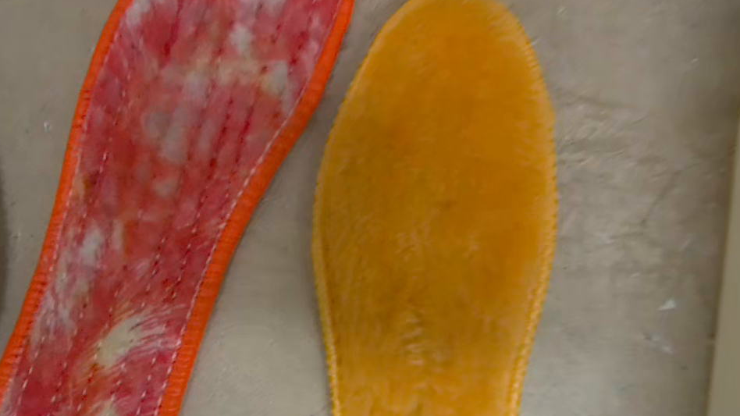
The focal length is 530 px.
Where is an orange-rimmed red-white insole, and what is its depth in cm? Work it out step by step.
Position in the image: (218, 48)
Endpoints: (61, 178), (231, 254)
Apparent size = sqrt((231 - 61)**2 + (254 - 178)**2) = 186 px
Physical size ~ 5.8 cm
Distance = focal length * physical size / apparent size = 530 * 5.8 / 186 = 16.5 cm
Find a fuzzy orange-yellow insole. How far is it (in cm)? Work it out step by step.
Position in the image: (436, 174)
Endpoints: (321, 315), (538, 315)
Apparent size = 538 - 321 = 217 px
Physical size ~ 7.0 cm
Distance = focal length * physical size / apparent size = 530 * 7.0 / 217 = 17.1 cm
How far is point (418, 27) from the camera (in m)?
0.180
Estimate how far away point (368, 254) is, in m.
0.169
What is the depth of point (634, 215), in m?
0.183
